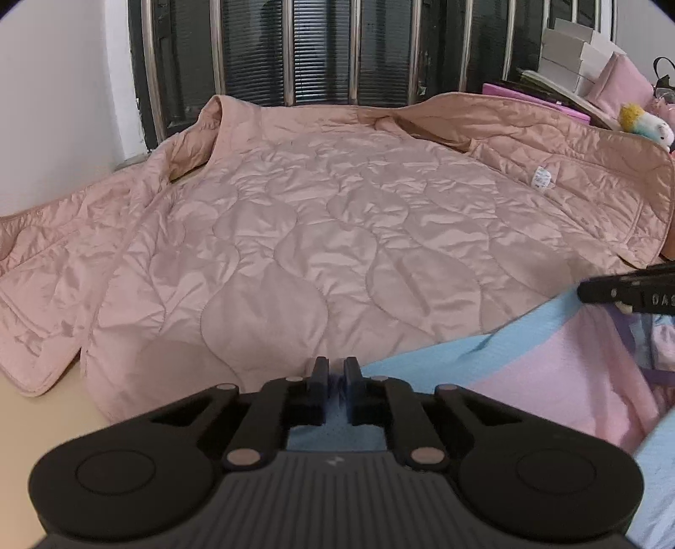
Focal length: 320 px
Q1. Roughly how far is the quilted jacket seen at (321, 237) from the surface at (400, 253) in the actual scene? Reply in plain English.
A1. ~6.9 cm

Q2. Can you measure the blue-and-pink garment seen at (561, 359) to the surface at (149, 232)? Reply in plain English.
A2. About 34.0 cm, straight-line.

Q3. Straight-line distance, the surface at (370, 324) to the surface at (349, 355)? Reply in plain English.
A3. 2.7 cm or so.

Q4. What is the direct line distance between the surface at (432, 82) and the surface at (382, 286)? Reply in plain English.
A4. Straight line: 69.4 cm.

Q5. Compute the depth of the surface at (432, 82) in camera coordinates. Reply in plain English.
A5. 64.3 cm.

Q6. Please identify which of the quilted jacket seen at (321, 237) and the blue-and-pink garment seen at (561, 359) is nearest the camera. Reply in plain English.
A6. That's the blue-and-pink garment.

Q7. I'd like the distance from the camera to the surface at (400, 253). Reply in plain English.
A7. 25.2 cm.

